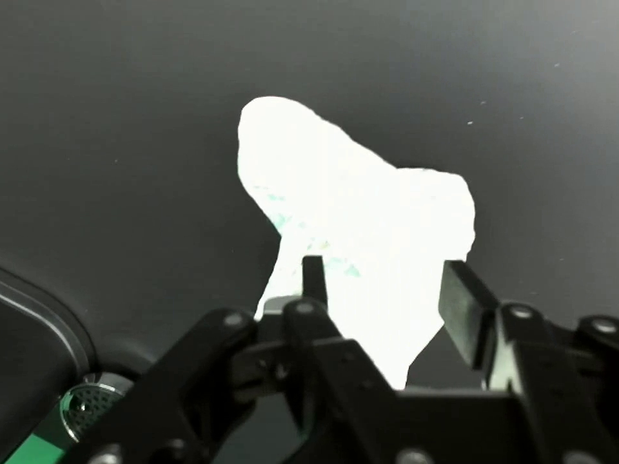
What distance is pixel (8, 169) from the camera at?
1) 0.36 metres
2) 0.64 metres
3) 0.20 metres
4) 1.13 metres
Answer:
1
As seen in the photo, which lies farther from the camera: pixel (105, 84) or pixel (512, 104)?
1) pixel (105, 84)
2) pixel (512, 104)
Answer:
1
Can you tell me whether pixel (162, 252) or pixel (146, 383) is closer to the camera?
1) pixel (146, 383)
2) pixel (162, 252)
Answer:
1
Pixel (43, 312) is how far from the camera?
1) 0.40 metres
2) 0.09 metres
3) 0.19 metres
Answer:
1
What's the range from the camera to pixel (369, 380)?
1) 0.09 metres
2) 0.05 metres
3) 0.03 metres
4) 0.02 metres
Answer:
1
